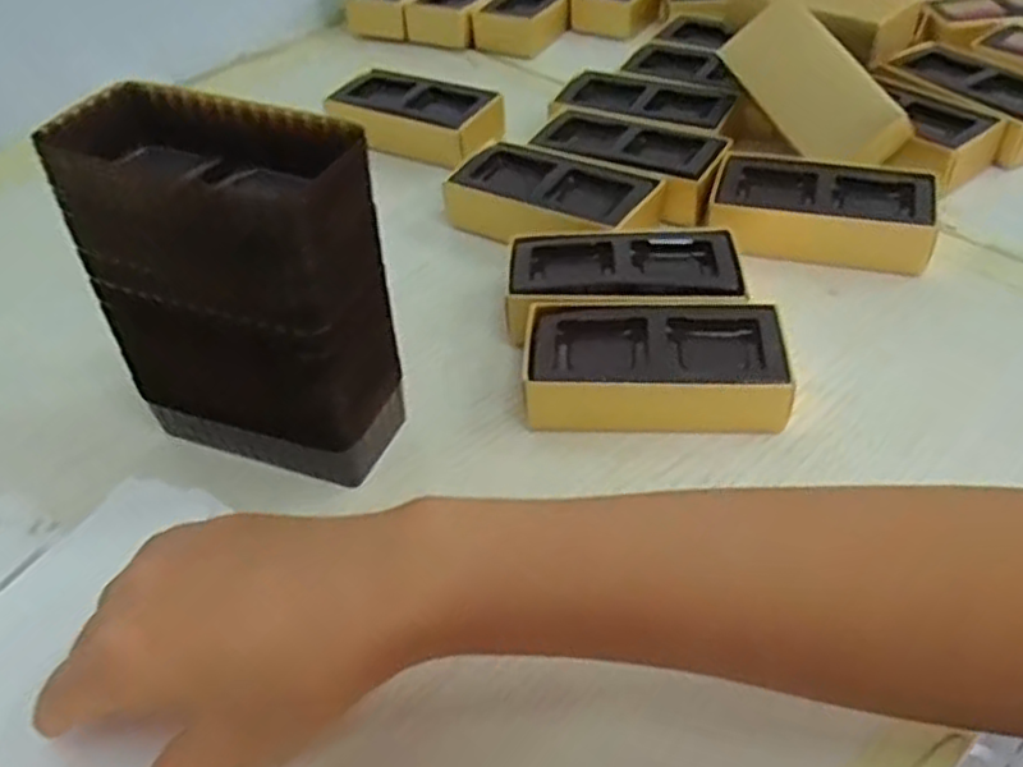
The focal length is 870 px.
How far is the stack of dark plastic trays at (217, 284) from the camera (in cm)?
36.1
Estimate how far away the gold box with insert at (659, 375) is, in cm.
39.6
